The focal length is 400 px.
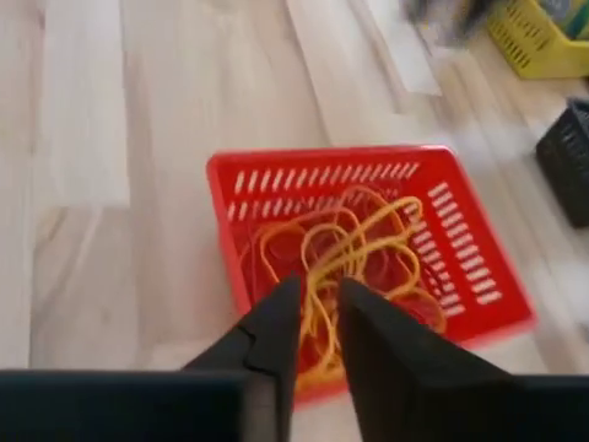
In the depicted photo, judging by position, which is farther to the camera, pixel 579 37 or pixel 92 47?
pixel 579 37

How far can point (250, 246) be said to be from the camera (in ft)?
0.736

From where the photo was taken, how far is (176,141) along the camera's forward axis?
24.8 cm

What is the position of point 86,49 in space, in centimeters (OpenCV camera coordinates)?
(-13.7, -11.2, 25.8)

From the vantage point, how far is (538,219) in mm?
332

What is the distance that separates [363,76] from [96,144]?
22.2 cm

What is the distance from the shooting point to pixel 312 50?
1.095 ft

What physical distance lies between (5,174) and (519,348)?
1.070ft

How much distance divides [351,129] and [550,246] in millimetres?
187

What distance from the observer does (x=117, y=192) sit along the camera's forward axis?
0.723 ft

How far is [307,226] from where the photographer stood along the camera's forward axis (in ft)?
0.778

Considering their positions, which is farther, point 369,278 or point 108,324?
point 369,278

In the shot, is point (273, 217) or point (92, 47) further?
point (92, 47)

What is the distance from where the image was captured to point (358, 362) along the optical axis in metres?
0.084

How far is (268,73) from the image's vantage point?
0.303 meters

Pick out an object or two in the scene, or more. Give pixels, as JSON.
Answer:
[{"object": "band strand", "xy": [320, 338]}]

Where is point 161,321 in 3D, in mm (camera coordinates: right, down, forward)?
(-67, 50, 198)

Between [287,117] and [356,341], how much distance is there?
0.229m
